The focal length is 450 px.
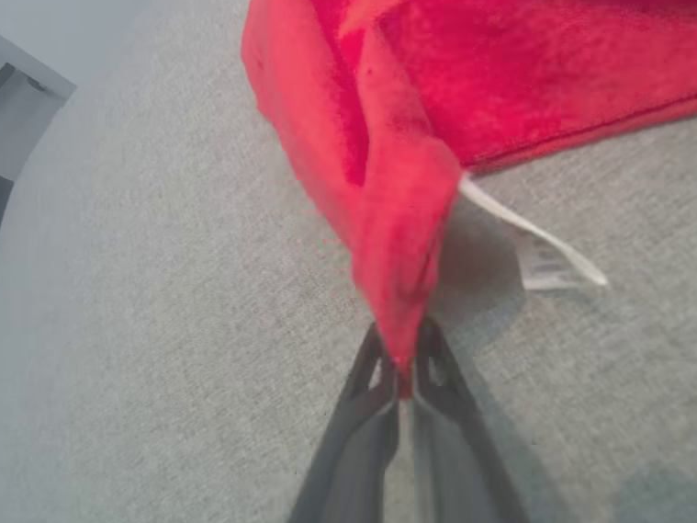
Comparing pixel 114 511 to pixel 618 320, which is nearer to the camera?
pixel 618 320

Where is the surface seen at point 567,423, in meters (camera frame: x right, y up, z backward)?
(0.045, -0.034, -0.088)

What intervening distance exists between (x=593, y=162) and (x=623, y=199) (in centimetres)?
1.1

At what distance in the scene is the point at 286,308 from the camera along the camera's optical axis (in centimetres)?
13.8

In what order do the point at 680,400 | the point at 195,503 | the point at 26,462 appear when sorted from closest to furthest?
the point at 680,400 → the point at 195,503 → the point at 26,462

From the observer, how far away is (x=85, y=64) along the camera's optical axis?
640 millimetres

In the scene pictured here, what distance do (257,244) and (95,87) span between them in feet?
0.800

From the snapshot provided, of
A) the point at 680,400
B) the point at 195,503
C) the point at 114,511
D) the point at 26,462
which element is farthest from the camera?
the point at 26,462

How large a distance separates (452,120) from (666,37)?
0.149ft

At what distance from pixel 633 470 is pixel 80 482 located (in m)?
0.182

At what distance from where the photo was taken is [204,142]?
0.195m

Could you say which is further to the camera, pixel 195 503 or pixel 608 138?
pixel 195 503

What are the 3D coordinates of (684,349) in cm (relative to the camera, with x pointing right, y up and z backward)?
(6.5, -1.7, -8.0)

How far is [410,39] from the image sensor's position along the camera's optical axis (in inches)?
3.87

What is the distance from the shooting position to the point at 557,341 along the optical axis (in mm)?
93

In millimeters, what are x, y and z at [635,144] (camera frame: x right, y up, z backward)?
(64, 26, -93)

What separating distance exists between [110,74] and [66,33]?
1.260ft

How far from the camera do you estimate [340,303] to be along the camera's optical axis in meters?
0.127

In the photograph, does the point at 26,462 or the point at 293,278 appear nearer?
the point at 293,278

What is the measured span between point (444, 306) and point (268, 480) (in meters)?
0.067

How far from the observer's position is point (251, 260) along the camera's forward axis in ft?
0.501

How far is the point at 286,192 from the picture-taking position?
153mm

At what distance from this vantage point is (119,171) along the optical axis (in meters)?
0.238
